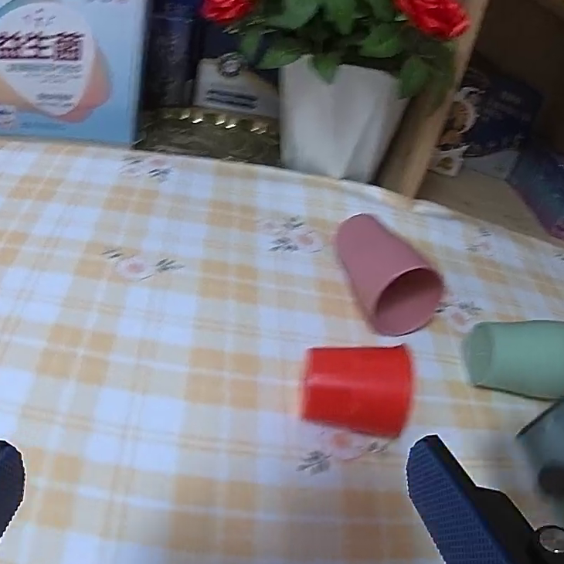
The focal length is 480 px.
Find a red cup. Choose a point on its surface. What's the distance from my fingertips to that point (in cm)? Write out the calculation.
Where the fingertips would meet: pixel (211, 428), depth ≈ 13.1 cm
Red cup: pixel (359, 389), depth ≈ 28.0 cm
Forward = object depth − fingertip depth = 28.0 − 13.1 = 14.9 cm
Right of the fingertips ≈ 9.1 cm
Down from the fingertips ≈ 1.8 cm
Straight-line distance = √(forward² + right² + down²) = √(14.9² + 9.1² + 1.8²) = 17.6 cm
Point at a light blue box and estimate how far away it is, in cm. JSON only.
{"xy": [45, 51], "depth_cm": 52.7}
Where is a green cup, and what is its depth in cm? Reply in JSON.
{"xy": [522, 358], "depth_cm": 32.7}
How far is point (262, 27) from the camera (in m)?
0.427
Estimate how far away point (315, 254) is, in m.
0.458
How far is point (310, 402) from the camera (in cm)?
28.9
